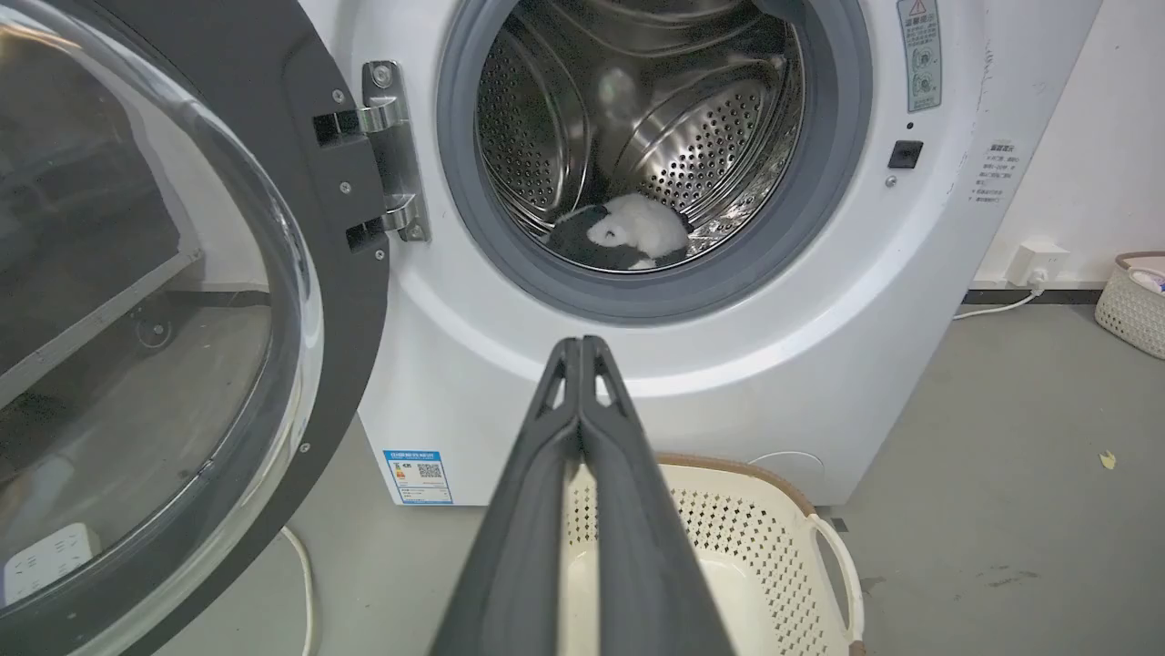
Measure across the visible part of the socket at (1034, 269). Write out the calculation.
Physical size ≈ 11.0 cm
Edges: (1026, 286), (1049, 240)
Size in the image = √((1049 − 1026)² + (286 − 240)²) = 51 px
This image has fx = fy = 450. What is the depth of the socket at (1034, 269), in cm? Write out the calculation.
Distance = focal length × physical size / size in the image = 450 × 11.0 / 51 = 97.1 cm
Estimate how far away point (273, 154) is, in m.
0.256
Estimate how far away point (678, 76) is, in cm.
67.4
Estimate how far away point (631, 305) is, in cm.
44.1
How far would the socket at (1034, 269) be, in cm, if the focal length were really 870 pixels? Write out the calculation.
Distance = focal length × physical size / size in the image = 870 × 11.0 / 51 = 187.6 cm
